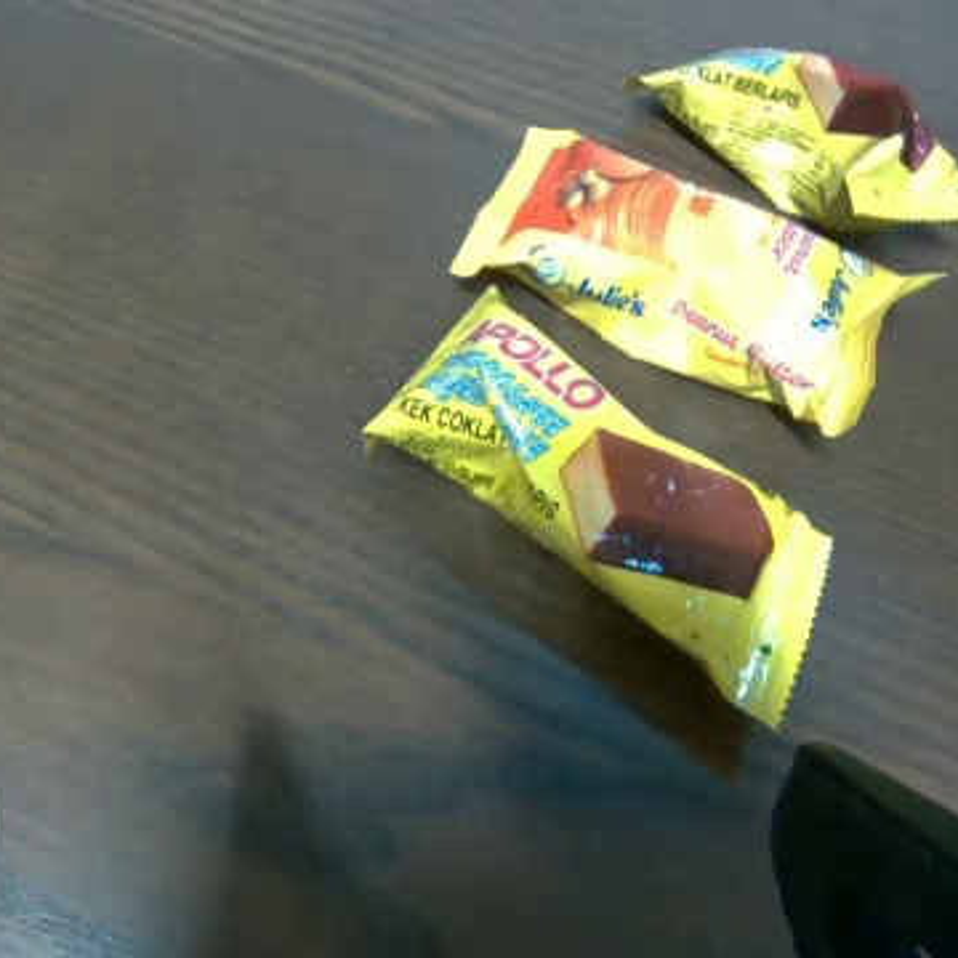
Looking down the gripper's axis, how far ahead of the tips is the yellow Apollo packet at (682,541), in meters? 0.091 m
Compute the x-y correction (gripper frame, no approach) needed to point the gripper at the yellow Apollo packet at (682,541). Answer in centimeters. right: 6.7 cm; down: 2.2 cm
